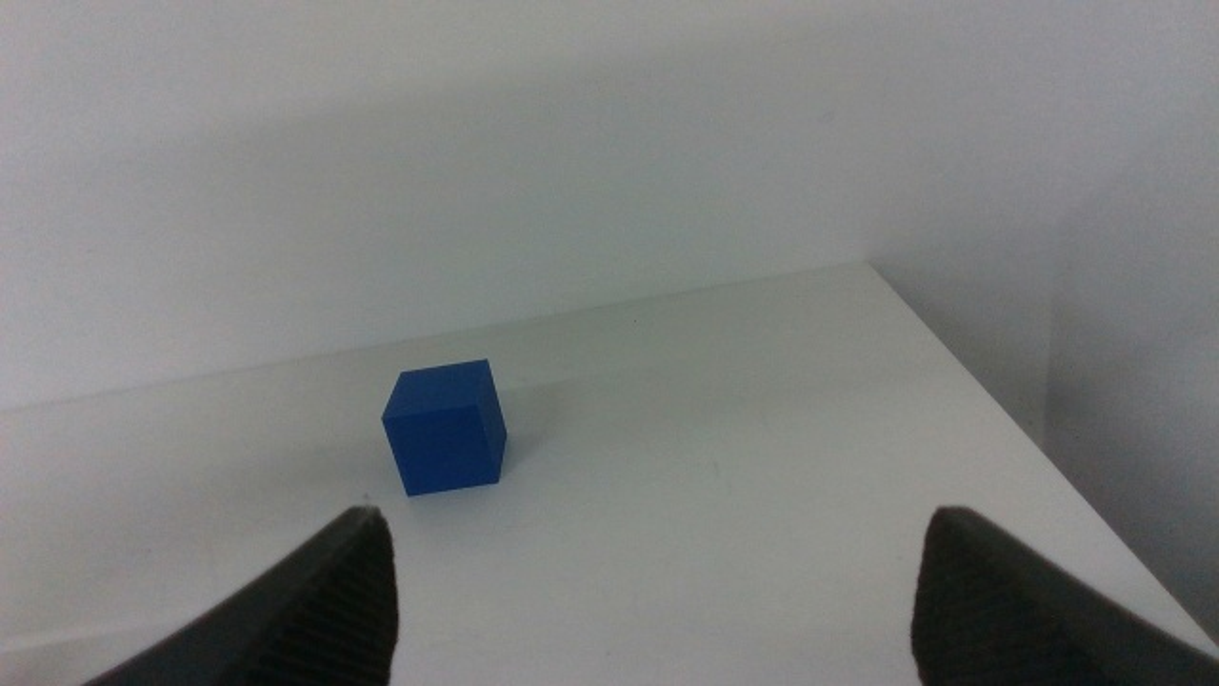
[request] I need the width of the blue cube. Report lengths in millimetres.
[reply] 63 mm
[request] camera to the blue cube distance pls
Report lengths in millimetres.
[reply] 446 mm
